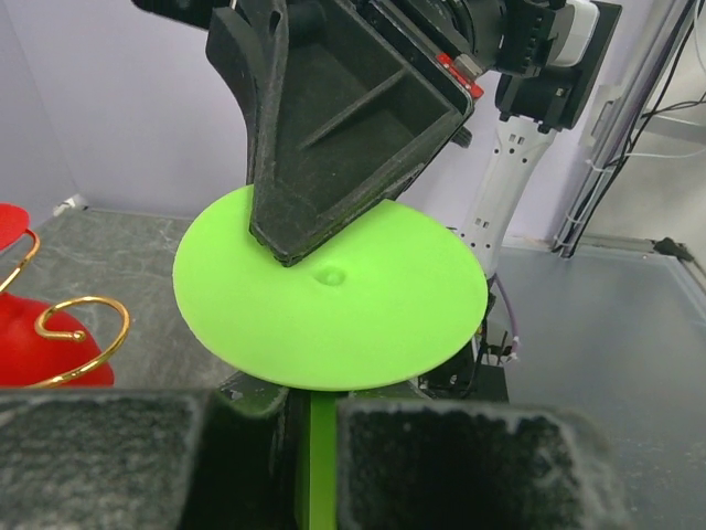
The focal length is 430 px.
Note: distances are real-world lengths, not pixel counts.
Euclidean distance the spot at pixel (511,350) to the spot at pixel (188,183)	679 millimetres
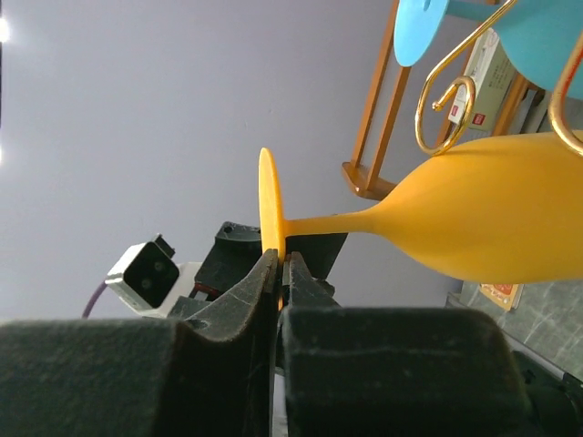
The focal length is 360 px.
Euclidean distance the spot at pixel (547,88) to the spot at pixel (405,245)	179 millimetres
